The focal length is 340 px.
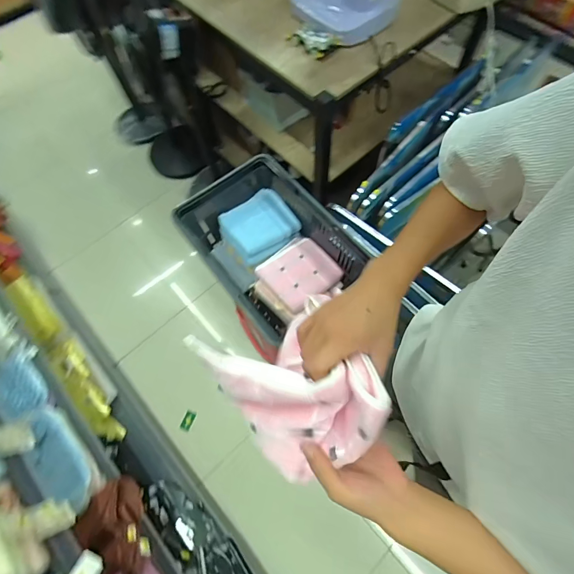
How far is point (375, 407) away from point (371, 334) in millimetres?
77

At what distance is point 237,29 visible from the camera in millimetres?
963

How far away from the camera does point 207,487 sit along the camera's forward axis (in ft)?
4.77

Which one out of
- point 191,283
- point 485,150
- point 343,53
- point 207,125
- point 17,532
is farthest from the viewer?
point 191,283

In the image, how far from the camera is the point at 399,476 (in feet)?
1.22

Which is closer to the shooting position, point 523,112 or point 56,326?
point 523,112

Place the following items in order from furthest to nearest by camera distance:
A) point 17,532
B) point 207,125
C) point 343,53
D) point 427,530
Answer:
point 207,125 → point 343,53 → point 17,532 → point 427,530

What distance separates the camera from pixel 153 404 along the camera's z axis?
149.6cm

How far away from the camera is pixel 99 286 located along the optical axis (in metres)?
1.87

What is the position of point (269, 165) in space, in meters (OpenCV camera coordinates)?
(-0.051, -0.363, 1.010)

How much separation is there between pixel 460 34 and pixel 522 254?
2.66 meters

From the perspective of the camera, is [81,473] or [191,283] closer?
[81,473]

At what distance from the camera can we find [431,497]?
0.37 m

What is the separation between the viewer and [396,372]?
0.63 meters

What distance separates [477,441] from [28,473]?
914 mm

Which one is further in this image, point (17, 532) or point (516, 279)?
point (17, 532)

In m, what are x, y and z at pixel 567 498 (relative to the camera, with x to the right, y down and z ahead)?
(0.204, 0.153, 0.247)

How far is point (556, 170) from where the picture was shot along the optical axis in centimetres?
24.4

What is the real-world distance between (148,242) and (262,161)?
52.66 inches

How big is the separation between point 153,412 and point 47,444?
52.2 cm

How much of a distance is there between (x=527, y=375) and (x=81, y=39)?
72.85 inches

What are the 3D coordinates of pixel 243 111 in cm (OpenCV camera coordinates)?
(-16.9, -68.9, 133.1)

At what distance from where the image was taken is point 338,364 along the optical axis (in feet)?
1.15
